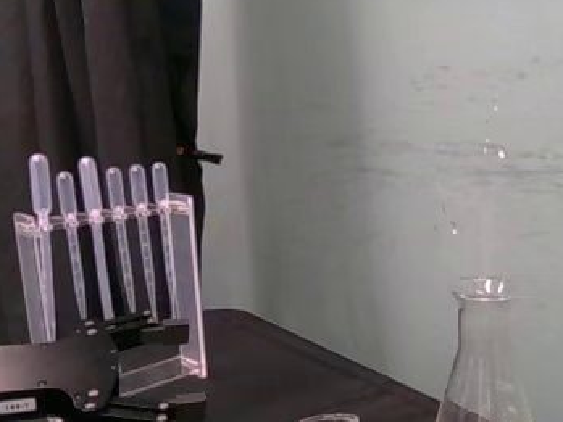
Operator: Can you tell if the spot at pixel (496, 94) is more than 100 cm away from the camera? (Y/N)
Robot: N.
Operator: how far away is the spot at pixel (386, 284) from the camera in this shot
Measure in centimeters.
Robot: 107.3 cm.
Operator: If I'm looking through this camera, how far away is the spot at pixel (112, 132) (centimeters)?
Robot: 94.2 cm.
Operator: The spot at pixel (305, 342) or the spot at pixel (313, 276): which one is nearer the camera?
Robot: The spot at pixel (305, 342).
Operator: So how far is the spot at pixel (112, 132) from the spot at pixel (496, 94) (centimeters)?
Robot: 54.2 cm.
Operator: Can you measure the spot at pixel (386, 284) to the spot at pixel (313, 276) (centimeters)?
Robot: 22.1 cm.
